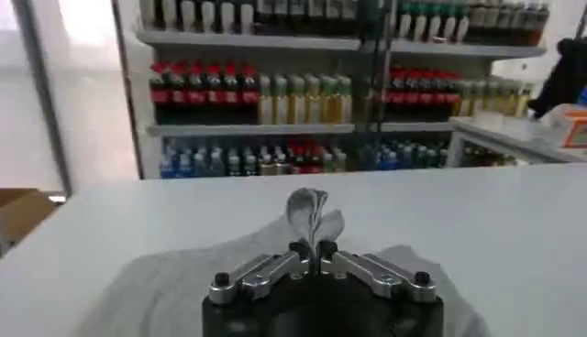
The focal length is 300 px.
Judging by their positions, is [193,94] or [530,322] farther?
[193,94]

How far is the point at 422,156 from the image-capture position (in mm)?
1511

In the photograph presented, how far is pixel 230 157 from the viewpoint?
1.35m

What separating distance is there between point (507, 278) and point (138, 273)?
0.41 meters

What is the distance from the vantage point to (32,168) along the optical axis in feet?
5.86

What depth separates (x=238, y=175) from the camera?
1.37 m

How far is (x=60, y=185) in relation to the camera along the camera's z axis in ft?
6.04

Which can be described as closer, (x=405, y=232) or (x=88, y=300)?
(x=88, y=300)

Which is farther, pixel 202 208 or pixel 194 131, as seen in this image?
pixel 194 131

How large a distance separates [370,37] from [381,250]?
3.525 ft

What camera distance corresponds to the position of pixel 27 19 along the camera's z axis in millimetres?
1524

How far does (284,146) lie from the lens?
1.51m

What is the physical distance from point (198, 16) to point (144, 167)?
0.65m

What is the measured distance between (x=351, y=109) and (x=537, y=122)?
0.76m

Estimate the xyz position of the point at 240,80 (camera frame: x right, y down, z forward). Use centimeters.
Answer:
(-22.3, -38.3, 125.5)

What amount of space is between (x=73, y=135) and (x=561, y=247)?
7.123ft

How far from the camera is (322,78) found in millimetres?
1379

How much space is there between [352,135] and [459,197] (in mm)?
900

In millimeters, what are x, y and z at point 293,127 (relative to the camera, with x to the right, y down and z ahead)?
(-3, -193, 1315)

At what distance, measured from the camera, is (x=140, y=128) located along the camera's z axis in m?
1.20

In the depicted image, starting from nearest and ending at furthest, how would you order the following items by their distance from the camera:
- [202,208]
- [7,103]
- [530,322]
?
[530,322] < [202,208] < [7,103]

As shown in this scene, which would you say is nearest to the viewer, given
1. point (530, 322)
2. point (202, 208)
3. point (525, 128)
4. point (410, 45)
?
point (530, 322)

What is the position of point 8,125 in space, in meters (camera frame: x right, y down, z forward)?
(-1.603, -0.260, 1.688)
